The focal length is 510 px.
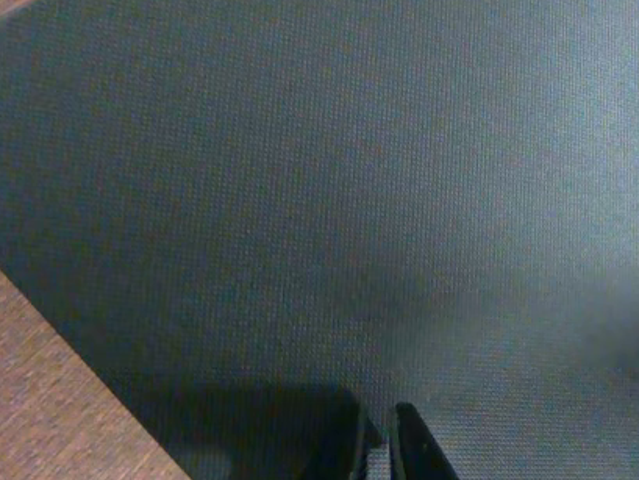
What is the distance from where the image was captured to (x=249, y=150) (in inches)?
3.88

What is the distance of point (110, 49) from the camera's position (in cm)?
9.6

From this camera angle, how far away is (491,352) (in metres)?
0.10

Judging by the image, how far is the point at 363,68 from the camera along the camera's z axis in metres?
0.10

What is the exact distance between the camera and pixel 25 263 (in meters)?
0.09

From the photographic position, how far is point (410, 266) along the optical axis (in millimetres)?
102

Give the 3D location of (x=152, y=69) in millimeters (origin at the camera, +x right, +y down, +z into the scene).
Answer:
(-30, -31, 97)

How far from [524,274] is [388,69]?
5.2 centimetres

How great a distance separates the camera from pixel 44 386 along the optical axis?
16.9 cm

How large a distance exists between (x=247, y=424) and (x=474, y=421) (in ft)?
0.15

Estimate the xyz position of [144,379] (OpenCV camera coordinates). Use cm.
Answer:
(-3.0, 2.5, 9.3)

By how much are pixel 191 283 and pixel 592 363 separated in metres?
0.09

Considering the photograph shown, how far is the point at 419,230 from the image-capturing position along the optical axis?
0.10 meters

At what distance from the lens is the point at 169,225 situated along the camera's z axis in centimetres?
9.5

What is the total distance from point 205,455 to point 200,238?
0.129ft

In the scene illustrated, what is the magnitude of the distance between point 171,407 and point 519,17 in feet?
0.36

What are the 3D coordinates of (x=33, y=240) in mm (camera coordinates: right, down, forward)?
(-48, 0, 92)

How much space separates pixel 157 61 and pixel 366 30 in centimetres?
4.1
